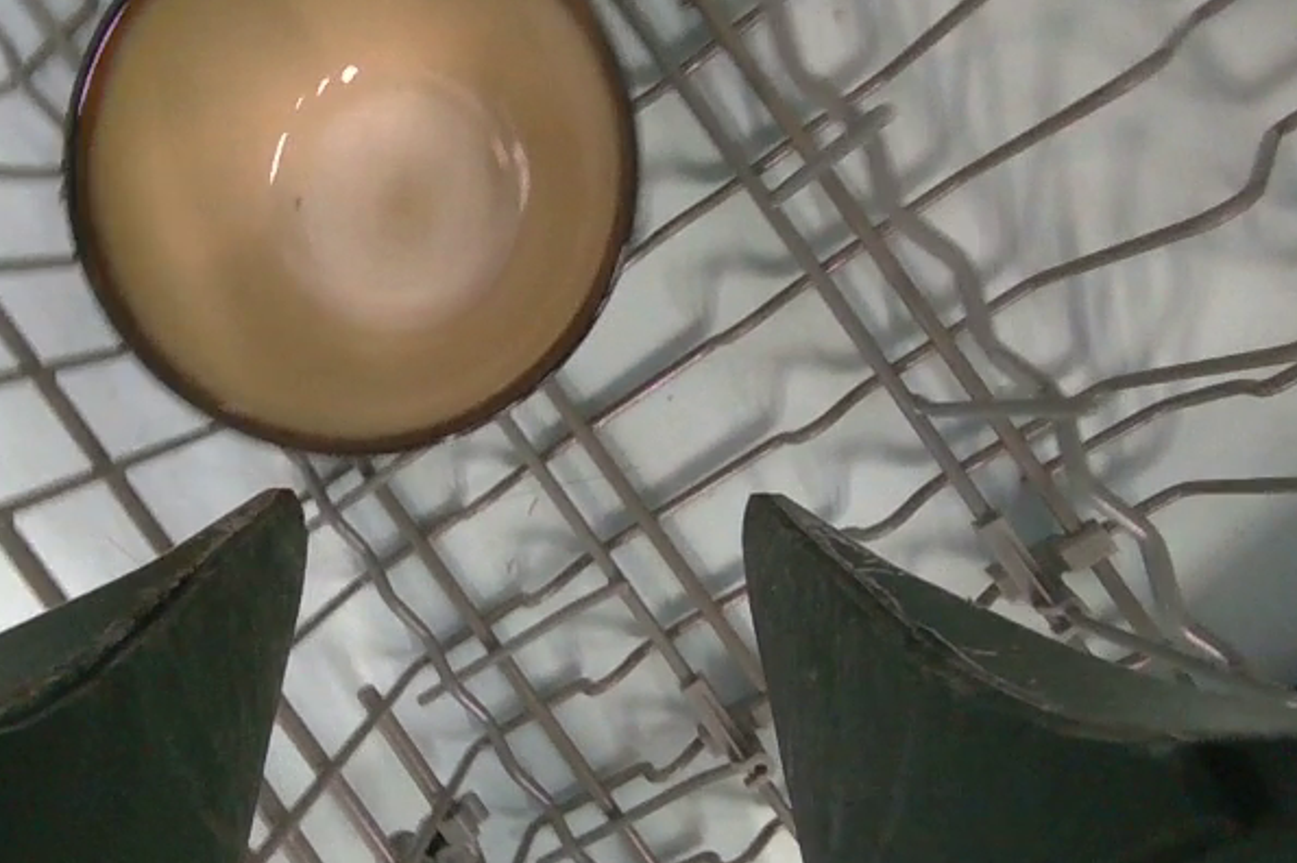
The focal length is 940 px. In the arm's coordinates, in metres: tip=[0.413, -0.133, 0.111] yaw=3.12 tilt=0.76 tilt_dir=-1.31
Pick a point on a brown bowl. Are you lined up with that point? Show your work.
Brown bowl: pixel (352, 155)
Where the gripper would land if it went straight down: (613, 404)
Gap right in the picture ≈ -0.064 m
Gap up in the picture ≈ 0.063 m
Picture right, in the arm's axes = (cos(yaw), sin(yaw)) = (cos(3.12), sin(3.12)) = (-1.000, 0.022)
Picture up, in the arm's axes = (-sin(yaw), cos(yaw)) = (-0.022, -1.000)
Move = gap right · picture right + gap up · picture up = -0.064 · (-1.000, 0.022) + 0.063 · (-0.022, -1.000) = (0.063, -0.064) m
Goal = tip + move = (0.413, -0.133) + (0.063, -0.064) = (0.476, -0.197) m
Length of the move = √(0.063² + (-0.064)²) = 0.090 m
Lined up (within 0.02 m)? 0.090 ≥ 0.02, so no
